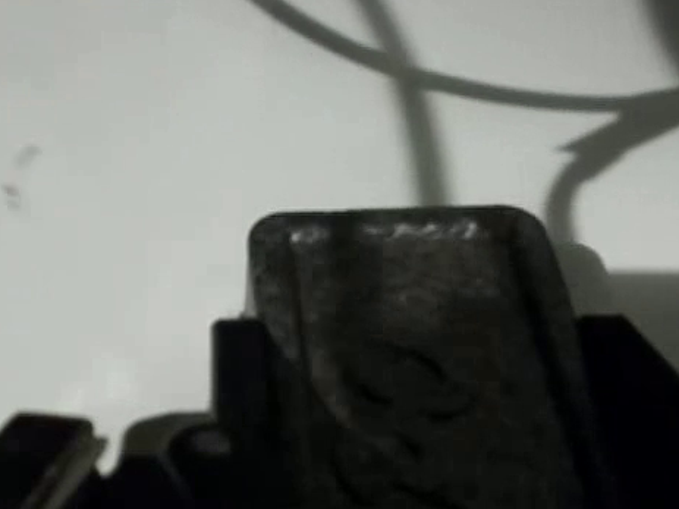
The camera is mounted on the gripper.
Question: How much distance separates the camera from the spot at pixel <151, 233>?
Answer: 31.1 cm

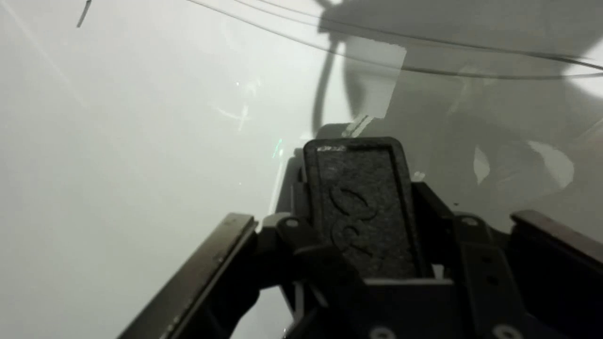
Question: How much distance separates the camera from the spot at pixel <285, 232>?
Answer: 11.7 cm

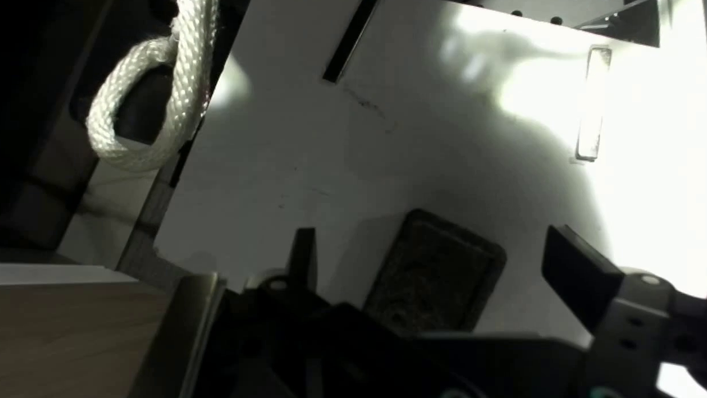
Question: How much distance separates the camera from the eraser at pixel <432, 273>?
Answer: 19.4 cm

